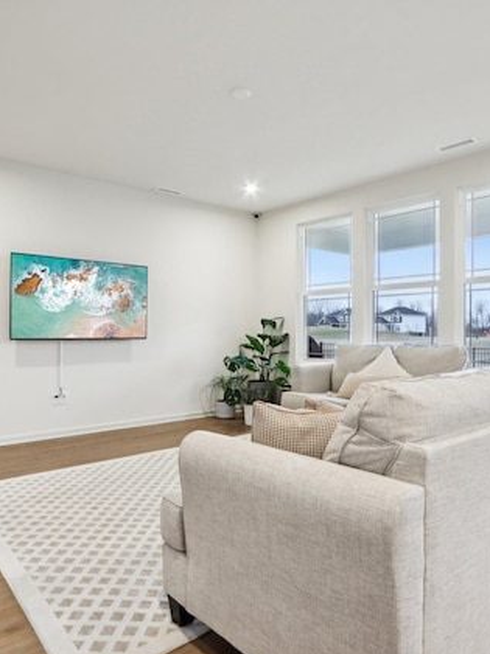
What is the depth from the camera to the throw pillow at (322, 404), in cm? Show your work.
Edges: (305, 404), (344, 407)
True span across the line of sight ≈ 13.9 cm
Span in the image = √((344 − 305)² + (407 − 404)²) = 39 px
Focal length ≈ 480 px
Depth = focal length × true span / span in the image = 480 × 13.9 / 39 = 171.1 cm
